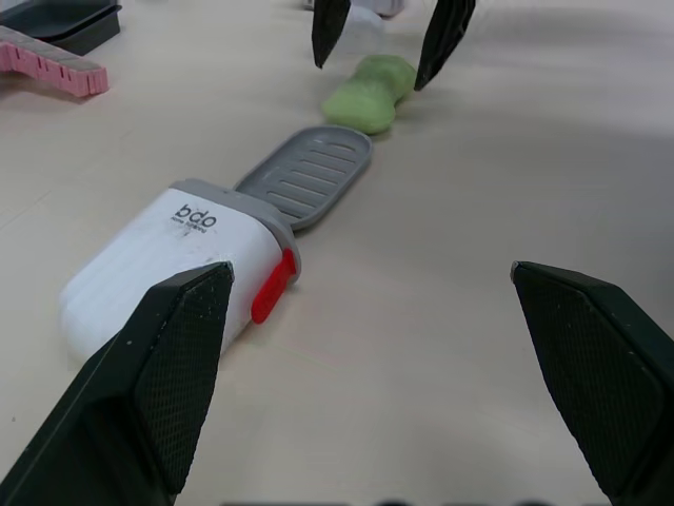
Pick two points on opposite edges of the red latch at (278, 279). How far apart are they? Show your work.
Actual size ≈ 3.1 cm
Endpoints: (253, 320), (293, 256)
Apparent size = √((293 - 253)² + (320 - 256)²) = 75 px
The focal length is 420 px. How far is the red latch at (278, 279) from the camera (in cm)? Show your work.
Distance from the camera = focal length × actual size / apparent size = 420 × 3.1 / 75 = 17.4 cm
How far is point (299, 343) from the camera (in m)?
0.165
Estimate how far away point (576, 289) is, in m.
0.077
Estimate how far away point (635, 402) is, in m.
0.063
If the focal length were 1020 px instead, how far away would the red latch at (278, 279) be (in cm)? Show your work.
Distance from the camera = focal length × actual size / apparent size = 1020 × 3.1 / 75 = 42.2 cm
